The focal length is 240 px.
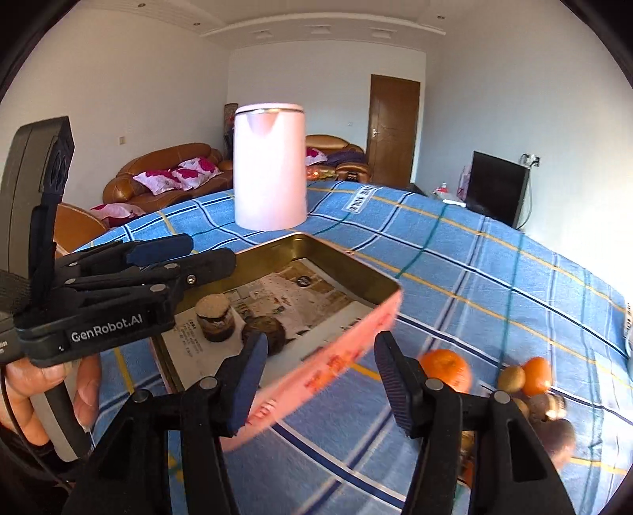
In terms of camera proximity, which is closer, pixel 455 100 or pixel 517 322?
pixel 517 322

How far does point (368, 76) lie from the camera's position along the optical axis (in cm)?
306.9

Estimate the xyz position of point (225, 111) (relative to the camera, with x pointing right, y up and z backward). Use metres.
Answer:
(-1.730, 2.965, -3.504)

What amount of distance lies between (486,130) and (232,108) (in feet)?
13.266

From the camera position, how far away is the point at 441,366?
0.148 metres

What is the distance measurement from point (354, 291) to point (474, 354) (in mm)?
145

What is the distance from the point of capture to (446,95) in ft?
7.516

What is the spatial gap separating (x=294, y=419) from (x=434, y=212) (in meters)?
0.386

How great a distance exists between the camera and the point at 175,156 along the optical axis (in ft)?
7.684

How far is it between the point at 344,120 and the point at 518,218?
3410 millimetres

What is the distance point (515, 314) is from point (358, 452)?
263mm

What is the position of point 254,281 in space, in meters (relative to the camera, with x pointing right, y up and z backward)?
(-0.075, -0.010, -0.278)

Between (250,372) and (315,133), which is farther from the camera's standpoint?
(315,133)

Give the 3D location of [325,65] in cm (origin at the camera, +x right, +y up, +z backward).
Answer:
(9.3, 351.2, -300.7)

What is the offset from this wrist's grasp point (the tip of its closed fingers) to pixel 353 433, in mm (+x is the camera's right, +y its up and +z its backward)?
(22, -72, -8)

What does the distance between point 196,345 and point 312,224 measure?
0.301 m

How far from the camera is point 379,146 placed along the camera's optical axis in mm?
3807

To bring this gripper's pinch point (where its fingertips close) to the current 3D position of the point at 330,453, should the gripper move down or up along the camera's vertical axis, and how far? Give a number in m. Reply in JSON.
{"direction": "down", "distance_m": 0.079}

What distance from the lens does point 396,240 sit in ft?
1.238

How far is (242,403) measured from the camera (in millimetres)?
75

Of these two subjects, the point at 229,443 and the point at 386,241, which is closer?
the point at 229,443

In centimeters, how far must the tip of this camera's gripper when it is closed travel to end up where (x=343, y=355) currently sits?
4.9

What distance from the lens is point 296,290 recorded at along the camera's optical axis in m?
0.268

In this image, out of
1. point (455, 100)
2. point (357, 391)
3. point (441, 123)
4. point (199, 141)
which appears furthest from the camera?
point (199, 141)

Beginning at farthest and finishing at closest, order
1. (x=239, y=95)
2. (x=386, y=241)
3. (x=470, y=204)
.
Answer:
(x=239, y=95) → (x=470, y=204) → (x=386, y=241)

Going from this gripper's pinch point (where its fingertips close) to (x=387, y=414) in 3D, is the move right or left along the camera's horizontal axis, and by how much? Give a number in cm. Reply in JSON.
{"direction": "right", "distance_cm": 4.8}

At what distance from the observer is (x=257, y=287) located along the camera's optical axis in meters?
0.271
